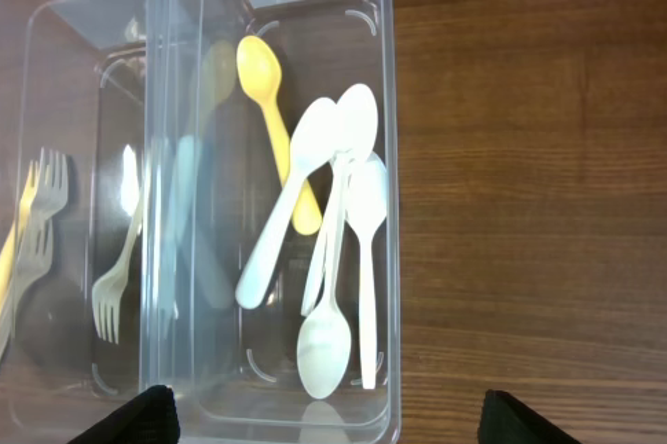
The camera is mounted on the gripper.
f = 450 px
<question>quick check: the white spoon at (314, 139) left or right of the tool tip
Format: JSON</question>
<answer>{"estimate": "left"}</answer>
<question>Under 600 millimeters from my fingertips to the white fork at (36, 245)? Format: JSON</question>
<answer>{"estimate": true}</answer>
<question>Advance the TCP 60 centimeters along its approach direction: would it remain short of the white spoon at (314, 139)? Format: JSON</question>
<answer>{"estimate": false}</answer>
